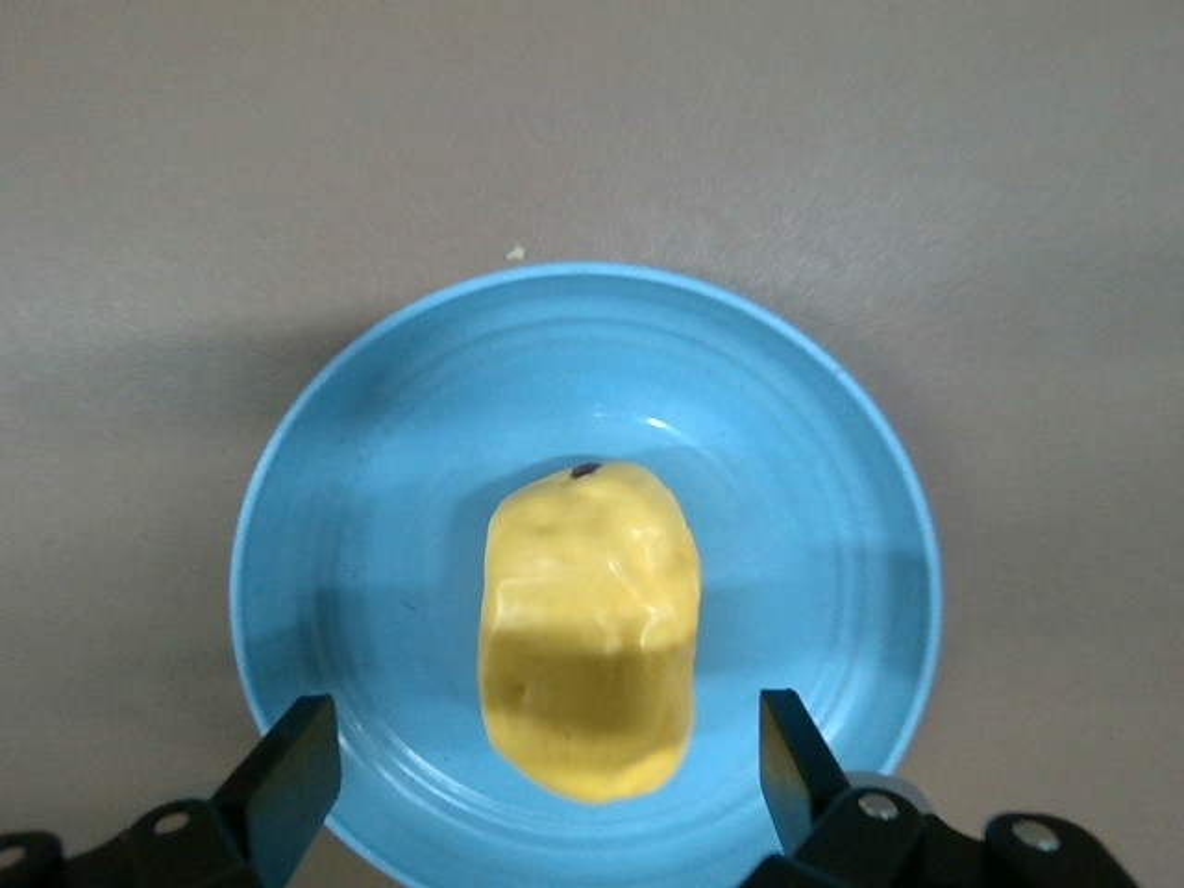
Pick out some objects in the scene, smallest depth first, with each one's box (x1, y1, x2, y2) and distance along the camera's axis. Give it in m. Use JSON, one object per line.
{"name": "yellow potato", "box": [479, 462, 699, 803], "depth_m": 0.165}
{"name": "blue plate", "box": [231, 263, 940, 888], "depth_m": 0.208}

